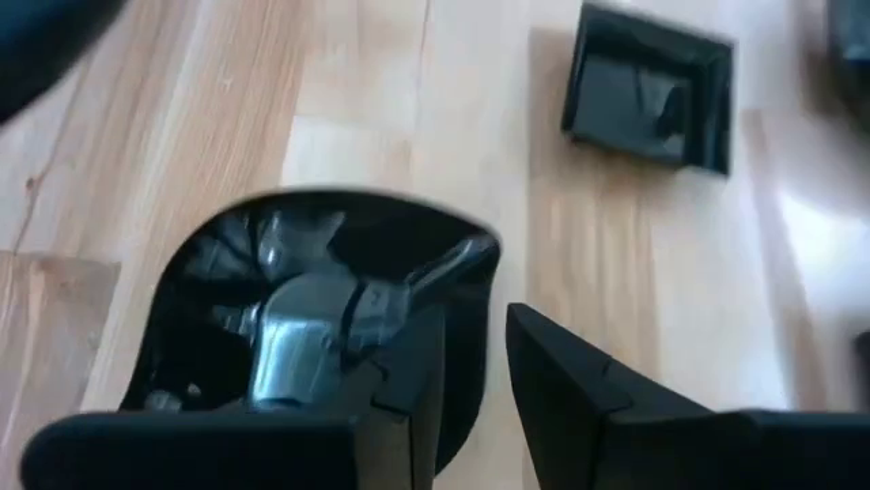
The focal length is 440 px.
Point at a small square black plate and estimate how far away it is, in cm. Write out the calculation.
Pixel: (647, 101)
Opposite edges: (573, 68), (729, 110)
Apparent size = sqrt((729 - 573)^2 + (110 - 68)^2) = 162 px
Actual size ≈ 6.3 cm
Depth = focal length * actual size / apparent size = 440 * 6.3 / 162 = 17.1 cm
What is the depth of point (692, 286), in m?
0.157
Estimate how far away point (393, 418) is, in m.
0.055
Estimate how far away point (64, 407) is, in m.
0.125
